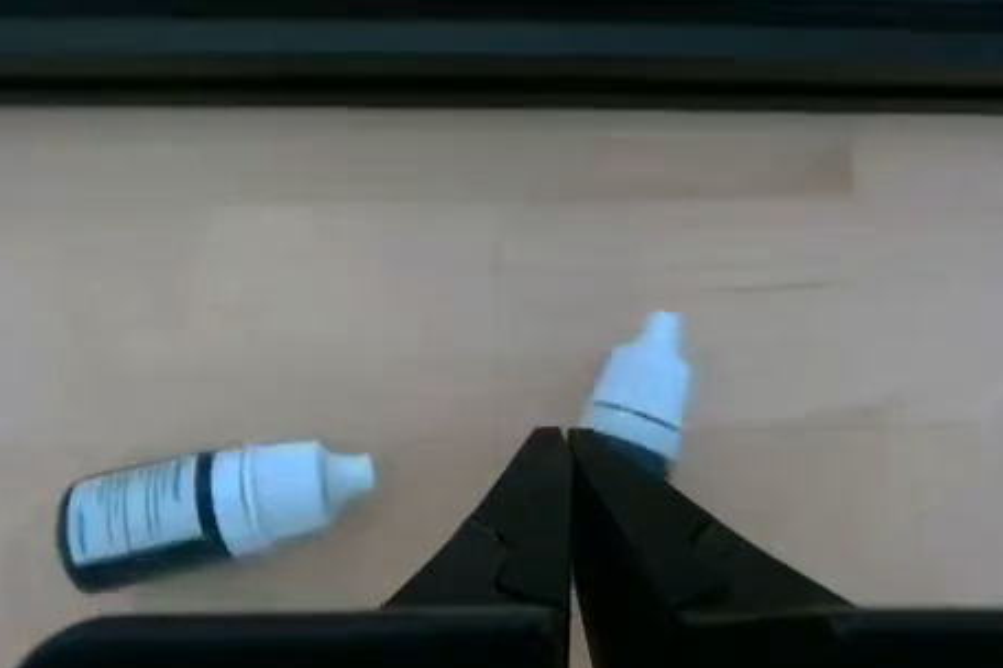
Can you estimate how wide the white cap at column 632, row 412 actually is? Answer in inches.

approx. 0.6 inches

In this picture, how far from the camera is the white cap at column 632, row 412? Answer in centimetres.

approx. 12.4 centimetres

